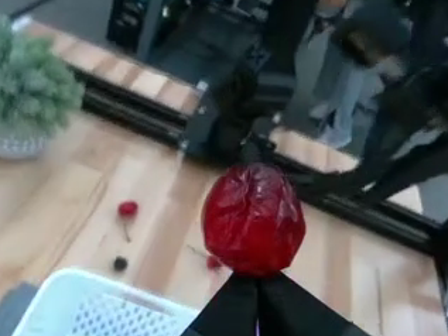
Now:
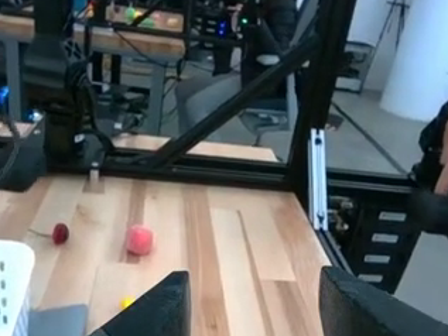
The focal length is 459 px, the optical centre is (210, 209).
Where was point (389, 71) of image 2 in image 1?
out of view
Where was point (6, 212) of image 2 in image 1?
[165, 213]
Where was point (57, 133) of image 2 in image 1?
[229, 133]
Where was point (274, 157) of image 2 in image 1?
[421, 202]
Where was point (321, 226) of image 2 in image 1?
out of view
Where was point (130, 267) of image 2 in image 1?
hidden
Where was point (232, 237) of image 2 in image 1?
[367, 305]
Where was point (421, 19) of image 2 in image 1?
out of view
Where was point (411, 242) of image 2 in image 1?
out of view
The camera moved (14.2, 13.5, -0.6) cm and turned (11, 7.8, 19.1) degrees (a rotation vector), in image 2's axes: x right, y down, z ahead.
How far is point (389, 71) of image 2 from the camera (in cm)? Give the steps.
In image 1: out of view, so can't triangulate
Depth by eye ≈ 473.6 cm
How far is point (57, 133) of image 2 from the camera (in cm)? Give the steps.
In image 1: (229, 133)
Lens distortion: small
Corrected for the turn = (229, 133) rotated by (-11, -7.8, -19.1) degrees = (156, 228)
Parallax in x = 156 − 57 = 99 px
Pixels from centre = 156 − 210 = -54 px
Depth = (focal length × move right − pixels from centre × move ahead) ÷ parallax = (459 × 14.2 − (-54) × (-0.6)) ÷ 99 = (6517.8 − 32.4) ÷ 99 = 6485.4 ÷ 99 = 65.5 cm
